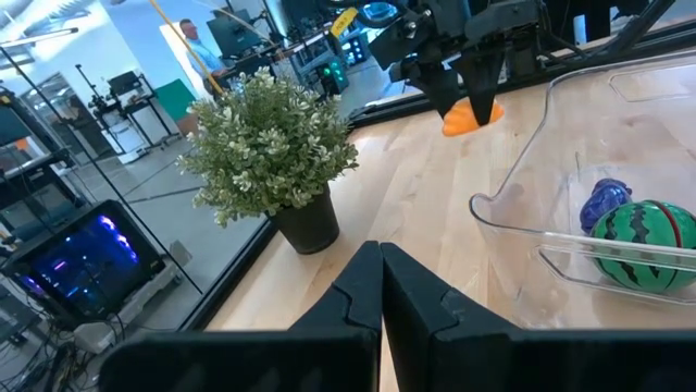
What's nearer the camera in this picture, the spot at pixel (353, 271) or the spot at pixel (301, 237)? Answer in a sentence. The spot at pixel (353, 271) is closer.
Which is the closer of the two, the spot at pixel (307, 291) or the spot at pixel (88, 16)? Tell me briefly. The spot at pixel (307, 291), it seems.
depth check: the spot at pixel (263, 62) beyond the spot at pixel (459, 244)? Yep
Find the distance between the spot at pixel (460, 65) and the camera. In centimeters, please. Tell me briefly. Looks like 34.0 centimeters.
